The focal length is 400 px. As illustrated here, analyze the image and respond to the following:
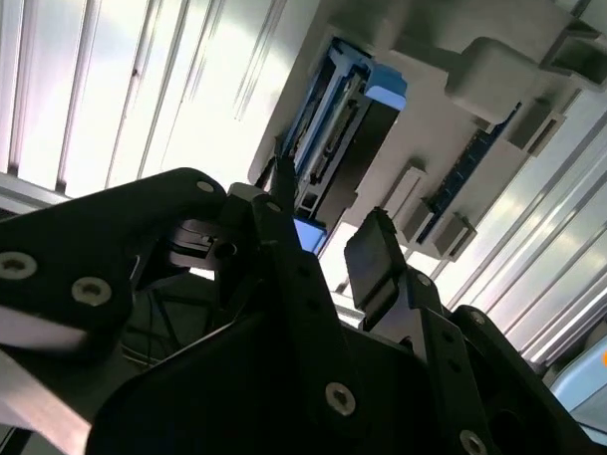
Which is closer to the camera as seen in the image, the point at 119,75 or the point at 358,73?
the point at 358,73

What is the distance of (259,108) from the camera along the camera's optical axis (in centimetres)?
31.8

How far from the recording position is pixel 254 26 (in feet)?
0.945

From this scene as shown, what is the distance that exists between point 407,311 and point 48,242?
84 mm

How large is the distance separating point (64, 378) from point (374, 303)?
88mm

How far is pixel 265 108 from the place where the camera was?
0.318 meters

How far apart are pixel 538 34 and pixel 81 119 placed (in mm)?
359

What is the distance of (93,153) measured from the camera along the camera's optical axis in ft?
1.091

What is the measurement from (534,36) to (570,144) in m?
0.105

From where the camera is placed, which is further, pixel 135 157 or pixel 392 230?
pixel 135 157

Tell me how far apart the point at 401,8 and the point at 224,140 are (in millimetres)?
166

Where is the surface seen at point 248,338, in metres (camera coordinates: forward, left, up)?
(0.076, 0.011, -0.021)

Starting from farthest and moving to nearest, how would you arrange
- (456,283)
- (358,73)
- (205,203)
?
(456,283) > (358,73) > (205,203)

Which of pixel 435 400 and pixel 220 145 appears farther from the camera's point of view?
pixel 220 145

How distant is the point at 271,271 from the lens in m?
0.088

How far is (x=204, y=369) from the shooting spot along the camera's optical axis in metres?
0.067

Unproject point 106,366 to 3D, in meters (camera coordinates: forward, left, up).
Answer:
(0.064, 0.032, -0.023)

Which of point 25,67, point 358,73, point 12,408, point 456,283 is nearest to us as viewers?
point 12,408

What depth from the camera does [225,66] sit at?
30.1 cm

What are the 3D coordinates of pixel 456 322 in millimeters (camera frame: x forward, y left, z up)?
(115, -45, -28)

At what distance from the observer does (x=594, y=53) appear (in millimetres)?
278

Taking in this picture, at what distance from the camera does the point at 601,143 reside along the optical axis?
340mm

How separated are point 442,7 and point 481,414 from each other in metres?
0.287
